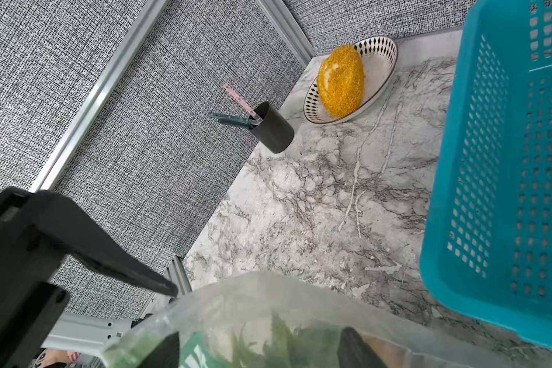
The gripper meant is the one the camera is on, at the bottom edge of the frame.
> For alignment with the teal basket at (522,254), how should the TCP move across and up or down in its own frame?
26.4 centimetres to the right / 6.7 centimetres down
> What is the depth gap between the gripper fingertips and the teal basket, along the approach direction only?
14.0 centimetres
